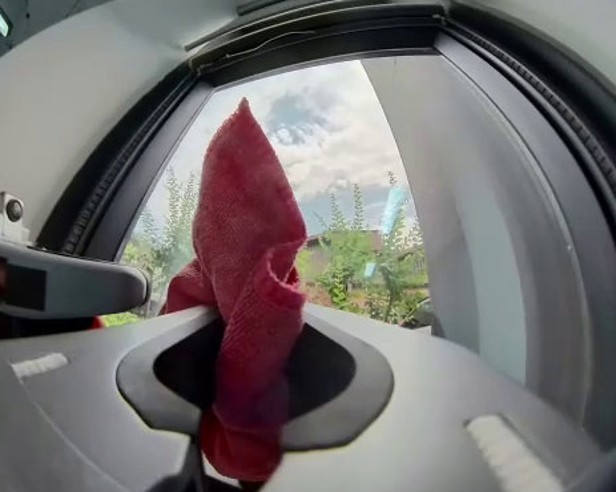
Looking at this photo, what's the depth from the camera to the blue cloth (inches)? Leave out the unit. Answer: no blue cloth visible
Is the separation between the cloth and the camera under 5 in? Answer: yes
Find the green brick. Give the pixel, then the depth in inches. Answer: no green brick visible
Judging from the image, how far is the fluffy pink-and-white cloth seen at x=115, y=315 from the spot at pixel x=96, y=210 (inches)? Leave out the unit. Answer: no fluffy pink-and-white cloth visible
